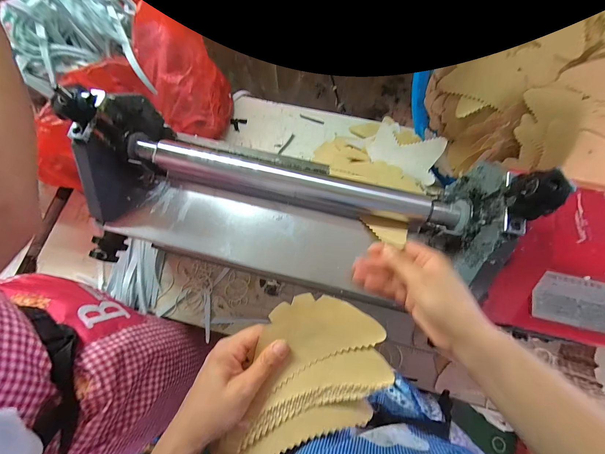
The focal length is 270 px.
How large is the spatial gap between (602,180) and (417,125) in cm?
33.4

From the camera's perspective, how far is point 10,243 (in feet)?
0.622

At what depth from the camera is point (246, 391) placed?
0.820ft

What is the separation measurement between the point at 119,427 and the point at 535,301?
58.7cm

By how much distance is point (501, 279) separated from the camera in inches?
12.35

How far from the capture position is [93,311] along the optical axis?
398 millimetres

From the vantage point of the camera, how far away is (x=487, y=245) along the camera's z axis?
0.968 ft

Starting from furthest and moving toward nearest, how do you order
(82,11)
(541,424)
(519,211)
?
(82,11)
(519,211)
(541,424)

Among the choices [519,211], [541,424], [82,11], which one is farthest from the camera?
[82,11]

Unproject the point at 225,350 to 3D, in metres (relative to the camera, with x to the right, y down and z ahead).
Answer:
(-0.077, 0.124, 0.266)

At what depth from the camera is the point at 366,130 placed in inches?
24.35

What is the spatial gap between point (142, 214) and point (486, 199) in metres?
0.467

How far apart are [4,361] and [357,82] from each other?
87.4 centimetres

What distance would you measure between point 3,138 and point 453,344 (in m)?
0.410

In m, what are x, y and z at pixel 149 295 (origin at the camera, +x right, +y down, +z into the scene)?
(-0.313, 0.140, 0.541)

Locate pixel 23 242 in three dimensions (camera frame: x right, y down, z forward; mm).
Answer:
(-211, 12, 201)

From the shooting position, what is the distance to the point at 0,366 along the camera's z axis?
25.4cm

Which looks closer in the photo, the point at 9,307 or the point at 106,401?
the point at 9,307

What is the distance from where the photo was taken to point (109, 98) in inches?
13.22

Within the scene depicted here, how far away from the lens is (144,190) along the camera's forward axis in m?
0.401

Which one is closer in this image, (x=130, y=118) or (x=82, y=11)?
(x=130, y=118)

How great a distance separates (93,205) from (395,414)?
48.8 centimetres
